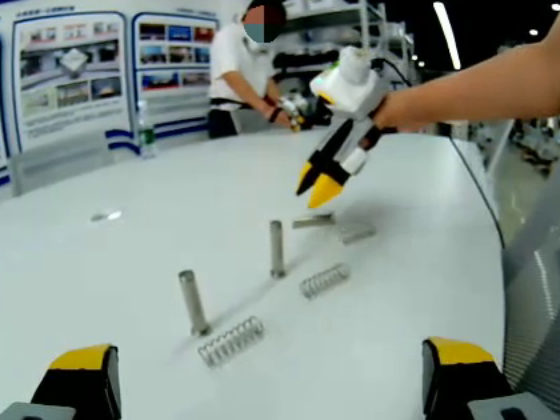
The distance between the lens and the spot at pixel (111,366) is 3.1 in.
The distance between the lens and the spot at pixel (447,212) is 16.2 in.
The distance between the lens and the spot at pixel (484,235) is 13.2 in.
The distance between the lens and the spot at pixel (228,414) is 5.5 in.
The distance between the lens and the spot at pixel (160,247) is 13.4 in.
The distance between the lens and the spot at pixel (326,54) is 84.8 in.
